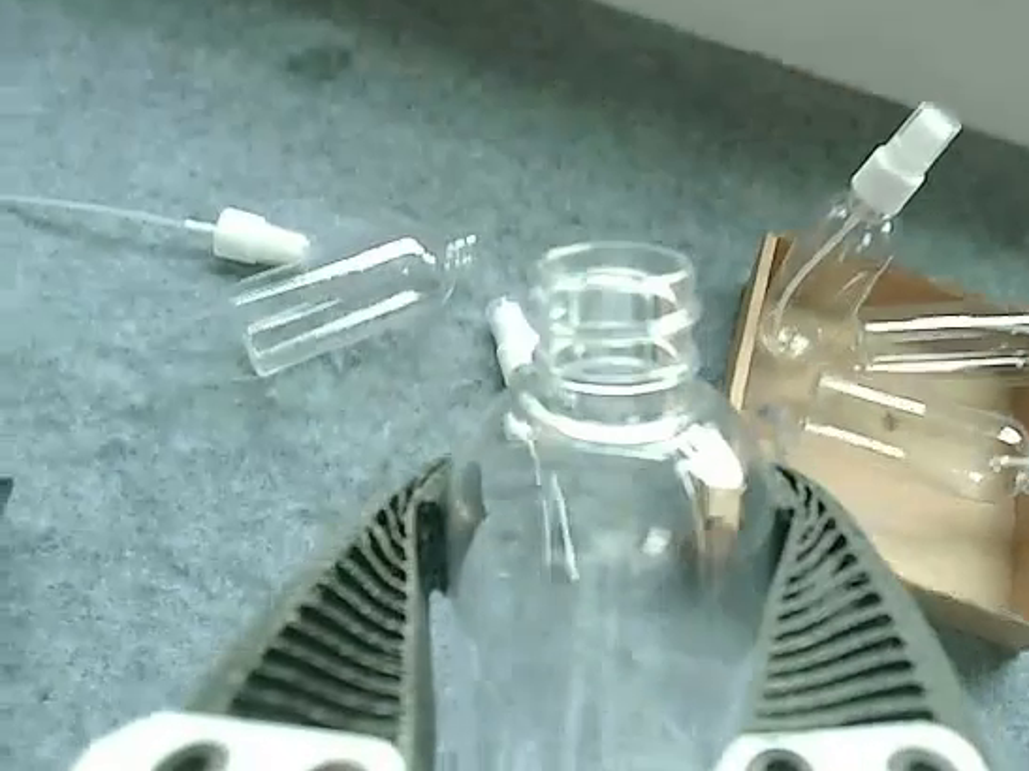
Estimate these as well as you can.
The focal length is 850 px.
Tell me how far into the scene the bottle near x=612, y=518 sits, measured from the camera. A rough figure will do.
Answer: 11 cm
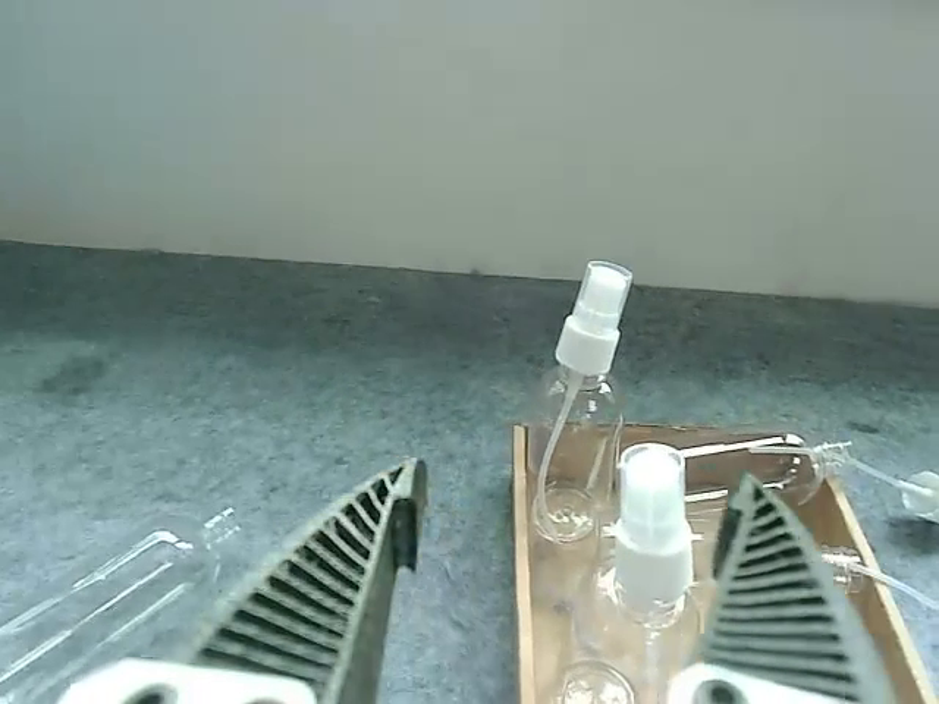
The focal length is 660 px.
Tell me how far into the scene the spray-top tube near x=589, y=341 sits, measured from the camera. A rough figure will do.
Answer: 25 cm
